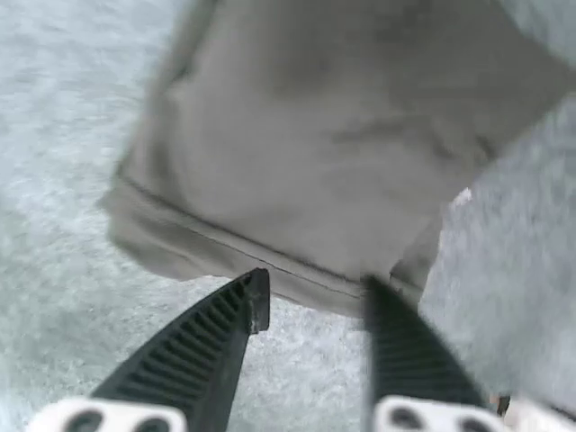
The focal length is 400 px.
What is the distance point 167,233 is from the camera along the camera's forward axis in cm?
22.3

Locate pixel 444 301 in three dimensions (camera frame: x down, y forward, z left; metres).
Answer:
(0.048, 0.231, -0.084)

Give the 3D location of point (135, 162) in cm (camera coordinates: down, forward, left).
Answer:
(-2.8, 20.9, 8.3)

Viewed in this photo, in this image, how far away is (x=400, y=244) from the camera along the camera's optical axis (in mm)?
219

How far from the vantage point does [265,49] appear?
186mm

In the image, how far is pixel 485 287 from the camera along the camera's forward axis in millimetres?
227

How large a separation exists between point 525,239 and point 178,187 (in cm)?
18.4

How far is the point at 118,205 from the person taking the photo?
21.8cm

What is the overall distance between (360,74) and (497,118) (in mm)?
68

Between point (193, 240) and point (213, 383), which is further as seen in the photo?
point (193, 240)

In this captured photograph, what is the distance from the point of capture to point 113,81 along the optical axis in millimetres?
195

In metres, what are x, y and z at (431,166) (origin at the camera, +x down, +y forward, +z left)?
(-0.025, 0.203, -0.067)

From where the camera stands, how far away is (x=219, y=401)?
0.089 meters

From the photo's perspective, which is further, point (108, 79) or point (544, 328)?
point (544, 328)

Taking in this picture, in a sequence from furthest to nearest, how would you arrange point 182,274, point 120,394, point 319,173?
point 182,274 > point 319,173 > point 120,394

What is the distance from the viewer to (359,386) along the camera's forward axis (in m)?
0.259

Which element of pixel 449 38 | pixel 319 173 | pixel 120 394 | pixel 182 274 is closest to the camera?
pixel 120 394

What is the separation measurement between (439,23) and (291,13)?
0.065m

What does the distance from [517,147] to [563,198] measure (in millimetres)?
38

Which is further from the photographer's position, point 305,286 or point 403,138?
point 305,286

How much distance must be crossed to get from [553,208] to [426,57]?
10.2 cm

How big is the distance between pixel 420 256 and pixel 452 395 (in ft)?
0.482

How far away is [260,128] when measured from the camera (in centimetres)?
19.9
